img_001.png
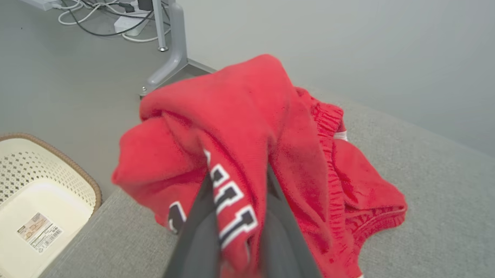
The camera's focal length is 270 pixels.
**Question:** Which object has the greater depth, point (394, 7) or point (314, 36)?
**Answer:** point (314, 36)

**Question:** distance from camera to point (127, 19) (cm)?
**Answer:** 111.7

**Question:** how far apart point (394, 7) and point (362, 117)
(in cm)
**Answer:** 29.8

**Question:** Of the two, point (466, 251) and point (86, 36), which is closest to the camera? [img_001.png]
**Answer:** point (466, 251)

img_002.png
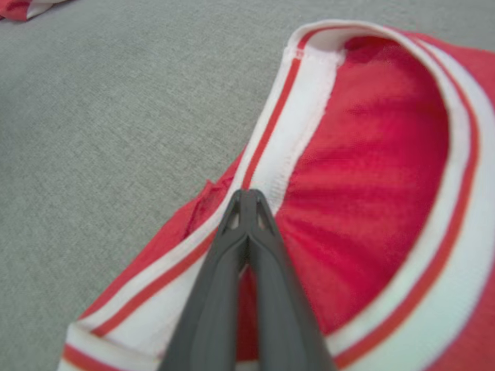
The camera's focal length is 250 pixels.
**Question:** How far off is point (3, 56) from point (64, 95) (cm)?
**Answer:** 12.3

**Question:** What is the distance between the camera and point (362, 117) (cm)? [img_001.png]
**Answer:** 34.1

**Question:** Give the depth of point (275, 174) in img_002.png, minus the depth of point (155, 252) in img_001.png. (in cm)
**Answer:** -11.9

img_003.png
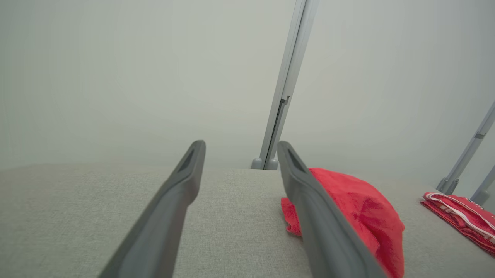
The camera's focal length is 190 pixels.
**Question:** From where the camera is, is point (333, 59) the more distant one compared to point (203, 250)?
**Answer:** yes

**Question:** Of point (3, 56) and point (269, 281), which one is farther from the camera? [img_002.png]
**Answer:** point (3, 56)

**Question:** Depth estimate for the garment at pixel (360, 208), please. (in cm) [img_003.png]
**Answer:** 20.6

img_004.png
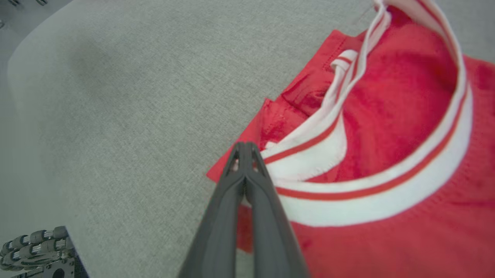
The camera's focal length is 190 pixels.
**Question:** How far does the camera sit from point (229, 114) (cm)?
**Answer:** 14.4

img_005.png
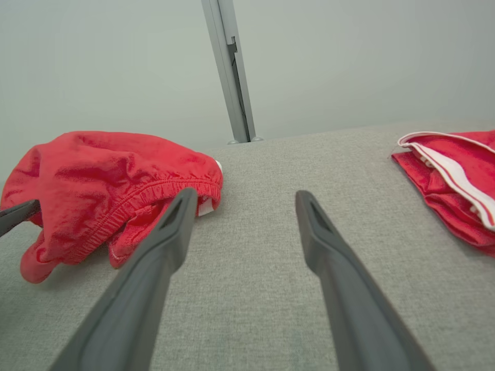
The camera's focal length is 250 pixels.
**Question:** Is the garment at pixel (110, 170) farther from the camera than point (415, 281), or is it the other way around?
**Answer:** garment at pixel (110, 170)

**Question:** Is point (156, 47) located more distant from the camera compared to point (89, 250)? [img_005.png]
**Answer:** yes

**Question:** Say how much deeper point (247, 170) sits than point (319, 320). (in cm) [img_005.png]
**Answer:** 16.6

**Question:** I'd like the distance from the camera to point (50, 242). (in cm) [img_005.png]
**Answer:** 18.1

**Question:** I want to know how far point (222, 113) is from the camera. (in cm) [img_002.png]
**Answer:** 13.1

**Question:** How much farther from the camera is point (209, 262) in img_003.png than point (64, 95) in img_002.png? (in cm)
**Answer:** 6.0

